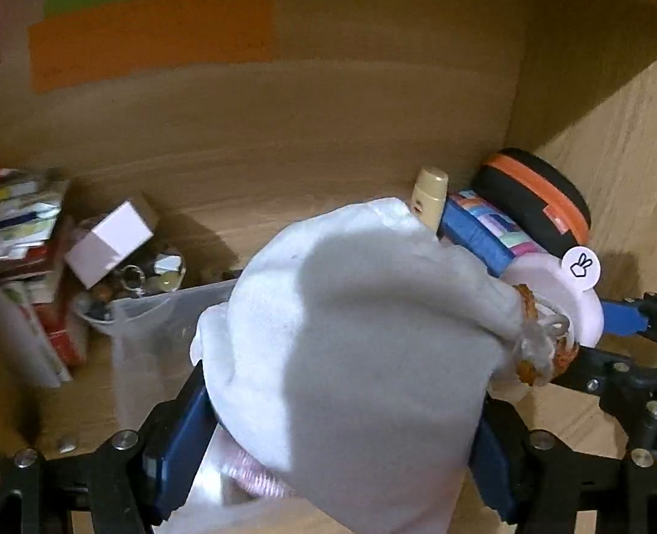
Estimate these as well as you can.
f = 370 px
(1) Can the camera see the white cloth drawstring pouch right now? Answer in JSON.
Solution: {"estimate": true}
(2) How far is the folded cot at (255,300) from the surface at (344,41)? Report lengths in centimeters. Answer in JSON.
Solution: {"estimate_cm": null}
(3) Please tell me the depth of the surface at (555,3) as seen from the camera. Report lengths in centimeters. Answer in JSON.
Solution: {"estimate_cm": 29.7}
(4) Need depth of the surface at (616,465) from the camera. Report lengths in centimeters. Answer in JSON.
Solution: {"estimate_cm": 5.8}
